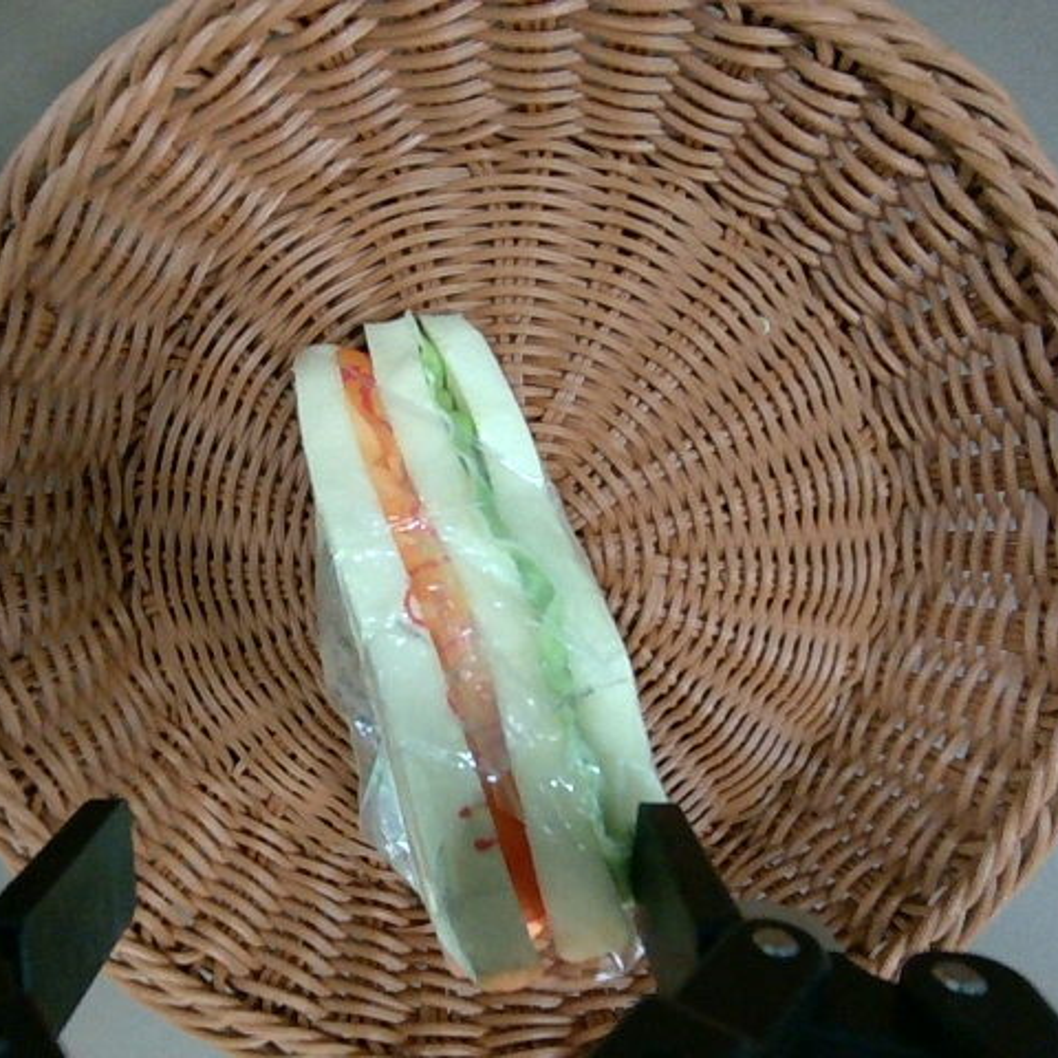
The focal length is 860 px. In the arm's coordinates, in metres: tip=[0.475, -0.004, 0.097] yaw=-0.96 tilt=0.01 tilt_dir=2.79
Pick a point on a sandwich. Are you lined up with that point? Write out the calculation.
Sandwich: at (488, 649)
Going straight down, the gripper lands at: (390, 812)
Error right in the image ≈ 0.019 m
Error up in the image ≈ 0.033 m
Image right, in the arm's axes = (cos(yaw), sin(yaw)) = (cos(-0.96), sin(-0.96)) = (0.574, -0.819)
Image up, in the arm's axes = (-sin(yaw), cos(yaw)) = (0.819, 0.574)
Move = error right × image right + error up × image up = 0.019 × (0.574, -0.819) + 0.033 × (0.819, 0.574) = (0.038, 0.003) m
Target = tip + move = (0.475, -0.004) + (0.038, 0.003) = (0.513, -0.001) m
Distance to move = √(0.038² + 0.003²) = 0.038 m
Lined up (within 0.02 m)? 0.038 ≥ 0.02, so no
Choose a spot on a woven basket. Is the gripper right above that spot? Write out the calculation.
Woven basket: at (772, 258)
Going straight down, the gripper lands at: (390, 812)
Error right in the image ≈ 0.097 m
Error up in the image ≈ 0.113 m
Image right, in the arm's axes = (cos(yaw), sin(yaw)) = (cos(-0.96), sin(-0.96)) = (0.574, -0.819)
Image up, in the arm's axes = (-sin(yaw), cos(yaw)) = (0.819, 0.574)
Move = error right × image right + error up × image up = 0.097 × (0.574, -0.819) + 0.113 × (0.819, 0.574) = (0.148, -0.015) m
Target = tip + move = (0.475, -0.004) + (0.148, -0.015) = (0.623, -0.019) m
Distance to move = √(0.148² + (-0.015)²) = 0.149 m
Lined up (within 0.02 m)? 0.149 ≥ 0.02, so no
